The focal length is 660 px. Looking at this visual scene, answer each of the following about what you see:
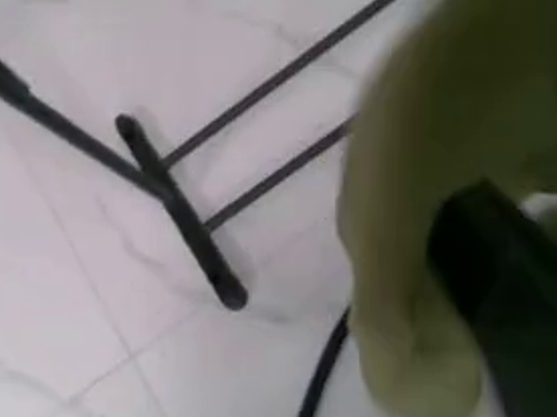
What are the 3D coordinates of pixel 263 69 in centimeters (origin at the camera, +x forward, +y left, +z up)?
(114.9, 3.0, 24.0)

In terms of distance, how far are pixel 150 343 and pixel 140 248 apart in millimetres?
162

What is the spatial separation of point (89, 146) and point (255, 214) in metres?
0.341

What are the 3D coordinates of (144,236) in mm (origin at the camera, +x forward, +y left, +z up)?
(1111, 231, -49)

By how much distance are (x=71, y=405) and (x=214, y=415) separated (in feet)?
0.818

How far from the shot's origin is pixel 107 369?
1055mm

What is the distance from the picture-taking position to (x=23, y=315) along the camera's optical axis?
111.9 cm

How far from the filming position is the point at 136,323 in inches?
42.07

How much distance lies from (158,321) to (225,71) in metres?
0.452

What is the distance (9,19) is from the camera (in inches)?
51.71

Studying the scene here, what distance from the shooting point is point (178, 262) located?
42.64 inches

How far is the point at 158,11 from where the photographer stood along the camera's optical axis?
123.4cm

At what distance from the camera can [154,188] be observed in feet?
3.299

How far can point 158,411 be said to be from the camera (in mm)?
1019

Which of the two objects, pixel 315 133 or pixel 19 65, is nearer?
pixel 315 133

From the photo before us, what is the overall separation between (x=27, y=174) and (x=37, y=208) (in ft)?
0.254

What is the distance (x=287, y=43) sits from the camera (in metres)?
1.151

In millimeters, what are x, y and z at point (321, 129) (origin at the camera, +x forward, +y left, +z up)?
(1094, -64, 127)

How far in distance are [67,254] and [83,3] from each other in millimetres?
527
